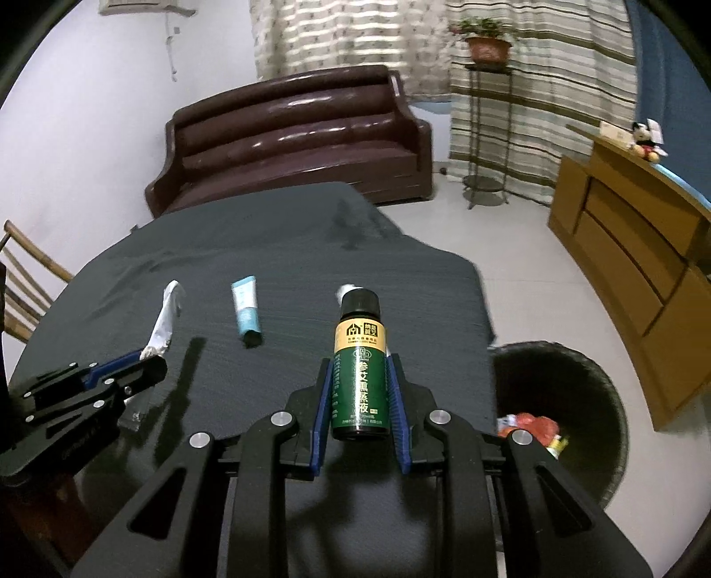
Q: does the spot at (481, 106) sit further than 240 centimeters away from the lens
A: No
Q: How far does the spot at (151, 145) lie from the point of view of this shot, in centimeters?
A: Roughly 131.3 centimeters
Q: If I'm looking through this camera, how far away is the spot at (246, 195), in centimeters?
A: Roughly 46.7 centimeters
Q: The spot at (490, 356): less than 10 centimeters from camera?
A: No
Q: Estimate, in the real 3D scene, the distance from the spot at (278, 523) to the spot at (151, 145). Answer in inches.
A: Roughly 90.6 inches
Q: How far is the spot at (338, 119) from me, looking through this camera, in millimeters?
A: Roughly 1627 millimeters
